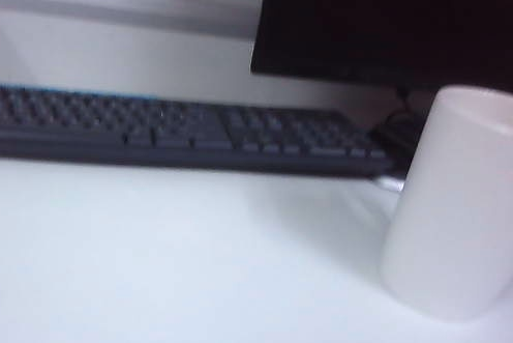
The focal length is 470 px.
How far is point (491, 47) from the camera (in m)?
0.41
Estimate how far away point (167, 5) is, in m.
0.54
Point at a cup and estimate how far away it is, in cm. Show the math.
Location: (447, 256)
Edges: (446, 87), (446, 319)
Span in pixels = 319 - 87 = 232 px
Real span ≈ 14.0 cm
Distance from the camera = focal length × real span / span in pixels = 470 × 14.0 / 232 = 28.4 cm
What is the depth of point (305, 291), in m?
0.29
